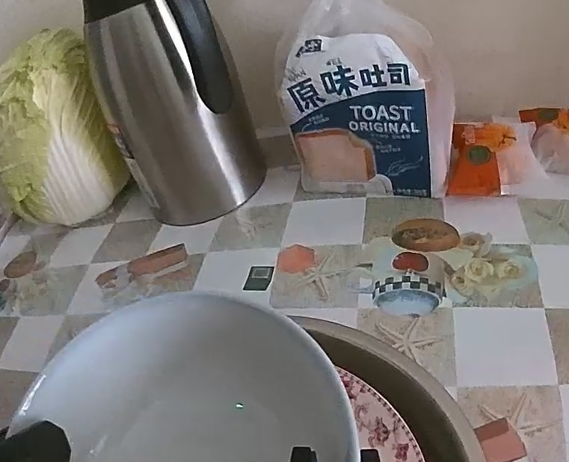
Q1. Do you think pixel [173, 265] or pixel [416, 412] is closer to the camera?
A1. Pixel [416, 412].

Q2. Which is nearer to us in this shot, pixel [310, 323] or pixel [417, 100]?
A2. Pixel [310, 323].

Q3. Say the depth of pixel [520, 244].
A3. 0.324 m.

Q4. So how far away from us is pixel [277, 441] in this picture?
A4. 0.130 m.

Q5. Calculate the distance from pixel [520, 244] to pixel [416, 412].
A5. 0.192 m.

